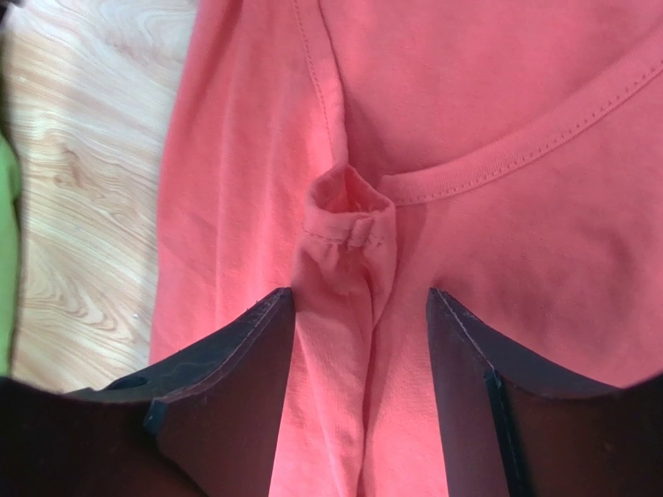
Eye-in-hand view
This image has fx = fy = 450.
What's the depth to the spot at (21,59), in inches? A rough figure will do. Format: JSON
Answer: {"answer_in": 11}
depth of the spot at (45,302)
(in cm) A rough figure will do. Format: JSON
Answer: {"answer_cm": 30}
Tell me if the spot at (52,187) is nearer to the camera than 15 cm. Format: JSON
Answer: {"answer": false}
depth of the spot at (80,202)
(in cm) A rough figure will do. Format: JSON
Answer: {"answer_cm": 27}
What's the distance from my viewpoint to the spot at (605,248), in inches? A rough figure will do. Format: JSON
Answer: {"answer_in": 5}
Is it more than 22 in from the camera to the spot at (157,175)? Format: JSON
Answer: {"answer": false}
